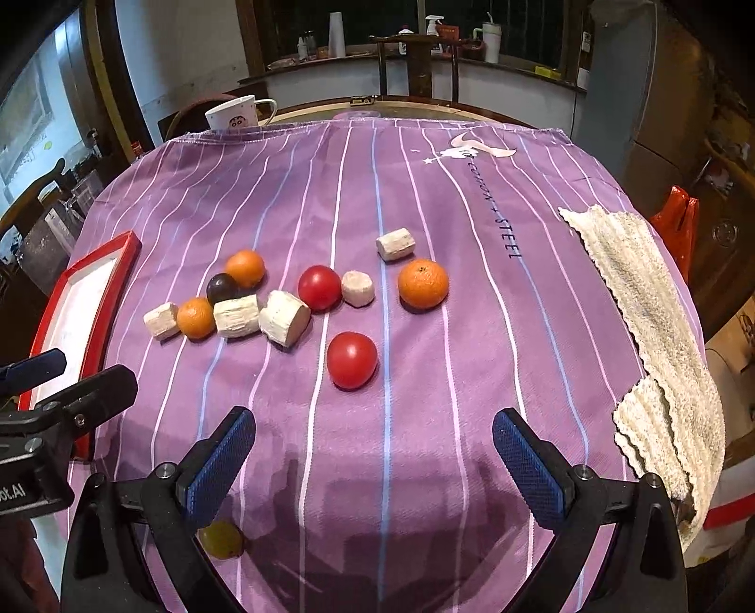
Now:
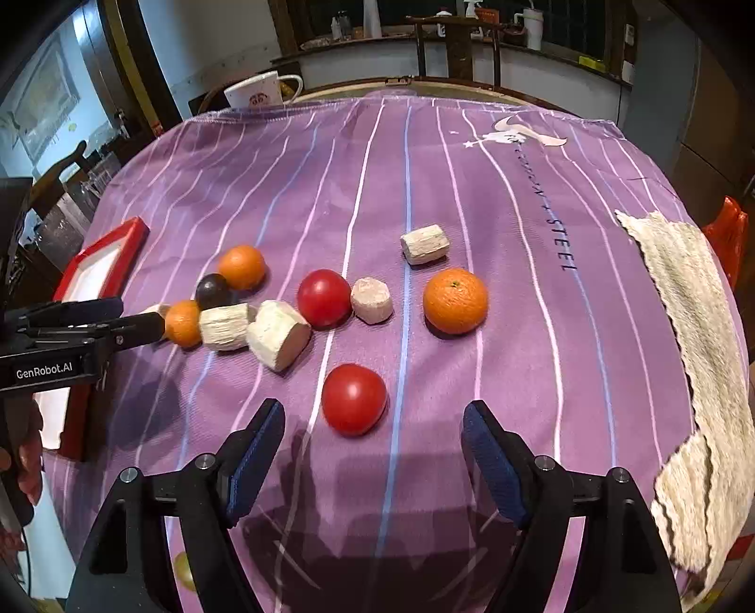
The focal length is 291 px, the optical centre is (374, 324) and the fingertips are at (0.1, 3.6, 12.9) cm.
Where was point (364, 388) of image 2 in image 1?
[360, 349]
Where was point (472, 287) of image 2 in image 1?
[436, 270]
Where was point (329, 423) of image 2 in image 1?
[333, 381]
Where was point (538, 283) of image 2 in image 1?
[488, 268]
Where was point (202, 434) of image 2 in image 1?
[218, 411]
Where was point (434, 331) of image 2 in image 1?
[408, 308]
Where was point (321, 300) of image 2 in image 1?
[318, 288]
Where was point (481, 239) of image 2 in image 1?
[440, 238]
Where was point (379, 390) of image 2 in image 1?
[371, 350]
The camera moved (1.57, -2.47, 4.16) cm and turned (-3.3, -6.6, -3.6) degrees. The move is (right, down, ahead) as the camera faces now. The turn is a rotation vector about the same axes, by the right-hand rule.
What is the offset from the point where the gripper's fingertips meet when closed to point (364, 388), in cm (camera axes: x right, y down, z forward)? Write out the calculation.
In image 1: (360, 349)
Lens distortion: small
With the camera's turn undone = (360, 349) rotated by (3.3, 6.6, 3.6) degrees = (393, 332)
Shift in y = 332 - 388 = -56 px
Pixels from centre = 332 - 324 = 8 px
Depth = (focal length * move down - pixels from centre * move ahead) / shift = (291 * (-2.47) - 8 * 4.16) / (-56) = (-718.77 - 33.28) / (-56) = -752.05 / (-56) = 13.4 cm
Right of the camera = (x - centre x) * depth / focal length = (364 - 374) * 13.4 / 291 = -0.5 cm
Down from the camera = (y - centre y) * depth / focal length = (388 - 324) * 13.4 / 291 = 2.9 cm
Offset = (right, down, depth) - fingertips = (-0.5, 2.9, 13.4) - (0.1, 3.6, 12.9) = (-0.6, -0.7, 0.5) cm
Would the fingertips close on that exact spot? maybe
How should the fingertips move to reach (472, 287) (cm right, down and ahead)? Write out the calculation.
In image 1: (436, 270)
Lens distortion: small
With the camera's turn undone = (436, 270) rotated by (3.3, 6.6, 3.6) degrees = (477, 256)
Shift in y = 256 - 287 = -31 px
Pixels from centre = 256 - 324 = -68 px
Depth = (focal length * move down - pixels from centre * move ahead) / shift = (291 * (-2.47) - (-68) * 4.16) / (-31) = (-718.77 - (-282.88)) / (-31) = -435.89 / (-31) = 14.1 cm
Right of the camera ≈ 5.0 cm
Down from the camera ≈ -1.9 cm
Offset = (right, down, depth) - fingertips = (5.0, -1.9, 14.1) - (0.1, 3.6, 12.9) = (4.9, -5.5, 1.2) cm
Would the fingertips close on that exact spot? no
